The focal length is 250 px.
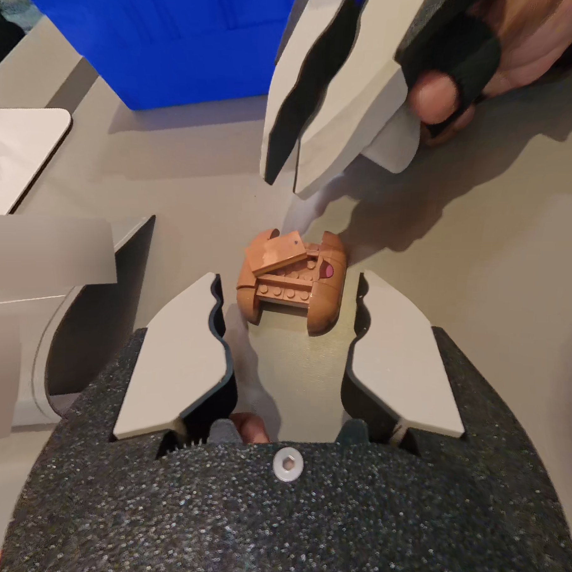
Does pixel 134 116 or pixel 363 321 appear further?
pixel 134 116

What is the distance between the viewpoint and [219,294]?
12.1 cm

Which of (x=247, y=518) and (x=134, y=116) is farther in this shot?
(x=134, y=116)

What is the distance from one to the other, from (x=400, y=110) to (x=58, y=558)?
6.41 inches

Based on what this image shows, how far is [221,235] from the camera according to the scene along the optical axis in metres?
0.190

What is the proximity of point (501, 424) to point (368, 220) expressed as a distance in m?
0.138

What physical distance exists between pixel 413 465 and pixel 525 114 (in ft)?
0.836

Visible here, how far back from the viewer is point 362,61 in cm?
9.4

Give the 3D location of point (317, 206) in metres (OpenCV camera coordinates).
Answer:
(0.023, -0.057, 0.185)

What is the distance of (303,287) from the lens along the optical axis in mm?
141

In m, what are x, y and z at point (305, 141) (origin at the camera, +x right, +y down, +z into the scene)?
(0.008, -0.059, 0.105)

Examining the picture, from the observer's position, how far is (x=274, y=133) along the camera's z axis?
0.403ft

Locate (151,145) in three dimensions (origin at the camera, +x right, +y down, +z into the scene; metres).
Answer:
(-0.125, -0.130, 0.242)

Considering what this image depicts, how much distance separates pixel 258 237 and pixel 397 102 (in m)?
0.090

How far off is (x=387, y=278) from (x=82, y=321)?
8.26 inches

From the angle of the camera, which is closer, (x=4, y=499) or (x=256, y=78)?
(x=4, y=499)

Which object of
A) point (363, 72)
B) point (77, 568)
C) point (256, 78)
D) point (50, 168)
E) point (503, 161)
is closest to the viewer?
point (77, 568)

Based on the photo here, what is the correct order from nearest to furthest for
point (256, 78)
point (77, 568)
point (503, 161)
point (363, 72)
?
point (77, 568) → point (363, 72) → point (503, 161) → point (256, 78)

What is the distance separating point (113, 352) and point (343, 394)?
16.0 centimetres

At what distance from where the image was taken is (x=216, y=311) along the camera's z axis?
9.7 cm

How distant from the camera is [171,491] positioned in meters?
0.046

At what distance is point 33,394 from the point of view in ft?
0.378

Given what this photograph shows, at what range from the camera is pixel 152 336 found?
8.6 cm
